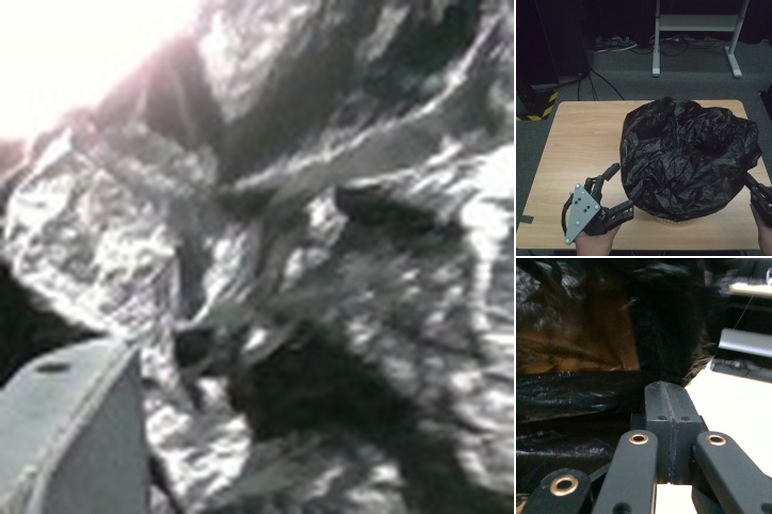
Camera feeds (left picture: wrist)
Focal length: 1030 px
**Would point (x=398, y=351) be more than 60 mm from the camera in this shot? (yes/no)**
Yes.

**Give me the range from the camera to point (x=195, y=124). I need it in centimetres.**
16.5 cm from the camera.

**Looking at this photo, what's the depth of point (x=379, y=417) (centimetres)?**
About 9.9 cm from the camera.

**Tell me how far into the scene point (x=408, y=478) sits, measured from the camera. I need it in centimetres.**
It's 9.5 cm away.

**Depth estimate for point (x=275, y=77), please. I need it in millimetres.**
It's roughly 160 mm from the lens.

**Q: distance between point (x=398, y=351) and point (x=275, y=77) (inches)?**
approx 2.8 in

